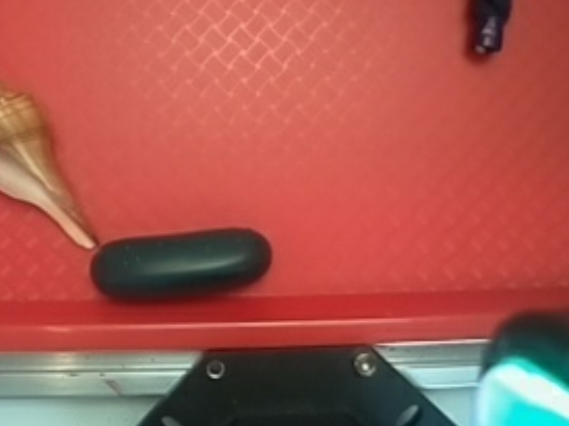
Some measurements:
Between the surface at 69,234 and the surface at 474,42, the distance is 18.7 cm.
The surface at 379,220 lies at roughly 28.9 cm from the camera.
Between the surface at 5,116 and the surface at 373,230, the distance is 15.6 cm.
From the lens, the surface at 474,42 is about 28.8 cm away.
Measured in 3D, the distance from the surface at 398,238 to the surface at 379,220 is 1.1 cm.
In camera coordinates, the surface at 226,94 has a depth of 28.3 cm.
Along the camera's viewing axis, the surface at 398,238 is 29.0 cm out.
